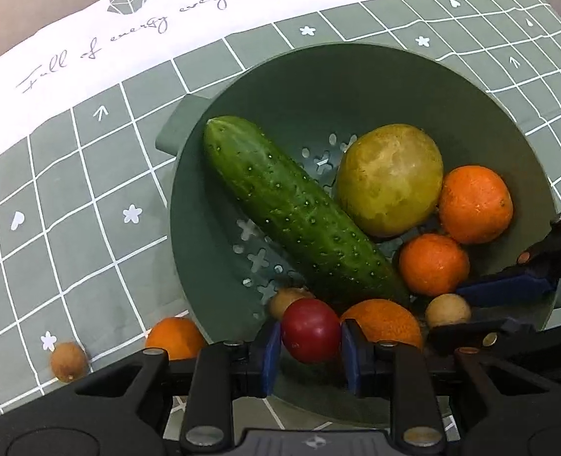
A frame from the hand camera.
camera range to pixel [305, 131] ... 23.4 cm
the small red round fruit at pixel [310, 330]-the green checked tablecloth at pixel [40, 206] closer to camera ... The small red round fruit
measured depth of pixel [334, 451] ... 5.4 cm
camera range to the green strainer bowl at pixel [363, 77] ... 20.3 cm
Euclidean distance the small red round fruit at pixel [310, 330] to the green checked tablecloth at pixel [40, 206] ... 22.3 cm
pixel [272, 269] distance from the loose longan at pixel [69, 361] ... 14.3 cm
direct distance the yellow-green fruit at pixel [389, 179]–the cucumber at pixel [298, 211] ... 5.4 cm
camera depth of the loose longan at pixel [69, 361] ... 18.9 cm
